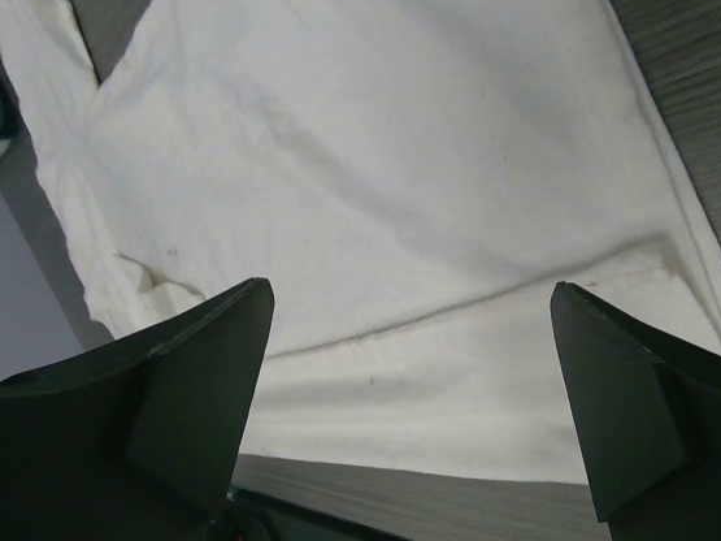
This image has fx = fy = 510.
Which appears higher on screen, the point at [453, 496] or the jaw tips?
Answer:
The jaw tips.
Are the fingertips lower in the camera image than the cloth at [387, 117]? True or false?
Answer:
True.
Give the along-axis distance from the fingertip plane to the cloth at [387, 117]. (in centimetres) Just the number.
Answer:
13.4
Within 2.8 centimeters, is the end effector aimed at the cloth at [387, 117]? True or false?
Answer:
False.
